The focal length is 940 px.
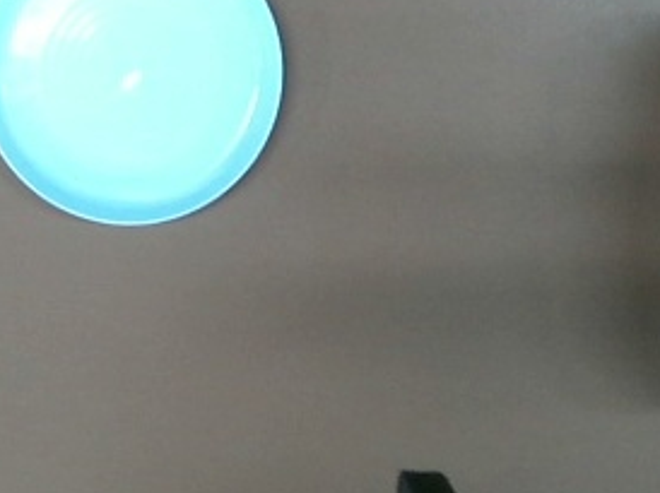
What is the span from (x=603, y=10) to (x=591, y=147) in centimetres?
8.6

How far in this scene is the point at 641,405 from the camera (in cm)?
65.4

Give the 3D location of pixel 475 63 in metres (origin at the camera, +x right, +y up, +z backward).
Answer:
(0.089, 0.115, -0.597)

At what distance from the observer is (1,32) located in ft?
1.770

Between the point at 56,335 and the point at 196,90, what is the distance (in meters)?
0.181

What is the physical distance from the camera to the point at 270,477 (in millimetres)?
625

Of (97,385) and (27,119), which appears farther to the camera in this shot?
(97,385)

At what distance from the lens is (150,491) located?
2.017 feet

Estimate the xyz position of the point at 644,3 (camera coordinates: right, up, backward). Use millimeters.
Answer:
(193, 152, -607)

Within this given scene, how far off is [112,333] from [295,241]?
0.430ft

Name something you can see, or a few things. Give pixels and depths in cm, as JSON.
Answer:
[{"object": "blue plate", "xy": [131, 73], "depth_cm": 56.0}]

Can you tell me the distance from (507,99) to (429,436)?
223mm

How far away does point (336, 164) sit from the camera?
1.953ft

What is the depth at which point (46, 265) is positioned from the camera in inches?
22.77

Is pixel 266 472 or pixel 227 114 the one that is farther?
pixel 266 472

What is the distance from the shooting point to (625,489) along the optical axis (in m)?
0.663

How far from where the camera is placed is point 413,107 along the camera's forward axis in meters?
0.596
